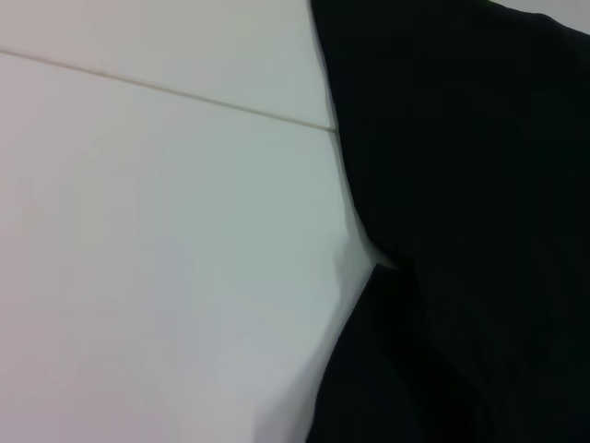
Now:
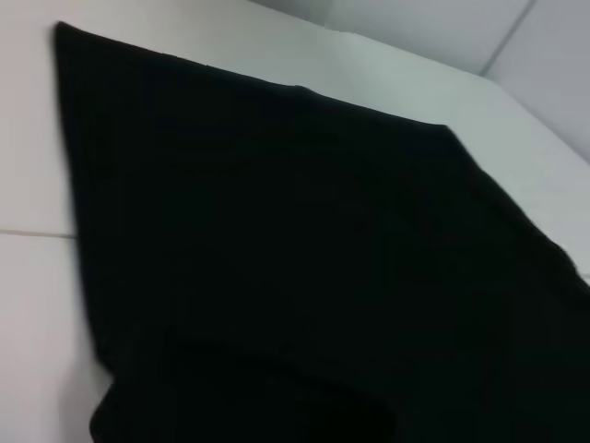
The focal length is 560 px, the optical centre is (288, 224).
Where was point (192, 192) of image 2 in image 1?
[442, 104]
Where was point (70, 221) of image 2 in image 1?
[331, 115]
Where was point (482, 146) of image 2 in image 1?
out of view
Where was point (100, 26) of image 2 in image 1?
out of view
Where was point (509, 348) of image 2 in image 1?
out of view
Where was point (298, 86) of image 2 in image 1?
[542, 14]
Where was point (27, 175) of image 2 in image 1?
[293, 72]
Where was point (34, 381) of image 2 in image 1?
[313, 249]
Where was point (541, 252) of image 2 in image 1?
out of view
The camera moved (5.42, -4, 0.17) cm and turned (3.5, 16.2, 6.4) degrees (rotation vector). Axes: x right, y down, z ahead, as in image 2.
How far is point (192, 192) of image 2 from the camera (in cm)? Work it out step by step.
Same point in image 1: (442, 104)
Lens distortion: small
With the camera's turn undone = (442, 104) rotated by (-3.5, -16.2, -6.4) degrees = (268, 136)
Parallax in x = 268 - 192 = 76 px
Pixels from centre = 268 - 288 = -20 px
Depth = (focal length * move right - pixels from centre * move ahead) / parallax = (560 * 5.42 - (-20) * 0.17) / 76 = (3035.2 - (-3.4)) / 76 = 3038.6 / 76 = 40.0 cm
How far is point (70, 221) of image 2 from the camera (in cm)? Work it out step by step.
Same point in image 1: (331, 115)
Lens distortion: small
With the camera's turn undone = (331, 115) rotated by (-3.5, -16.2, -6.4) degrees = (161, 153)
Parallax in x = 161 - 70 = 91 px
Pixels from centre = 161 - 288 = -127 px
Depth = (focal length * move right - pixels from centre * move ahead) / parallax = (560 * 5.42 - (-127) * 0.17) / 91 = (3035.2 - (-21.59)) / 91 = 3056.79 / 91 = 33.6 cm
